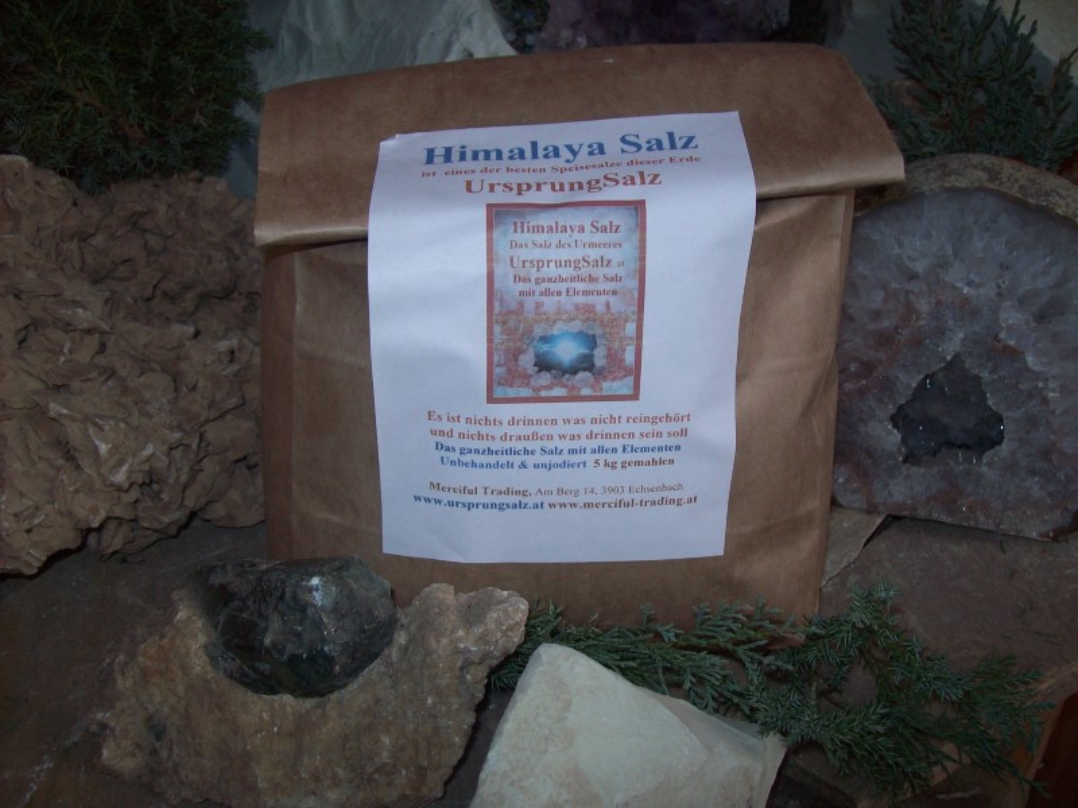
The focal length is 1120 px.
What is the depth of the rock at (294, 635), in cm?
45.2
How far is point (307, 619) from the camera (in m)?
0.42
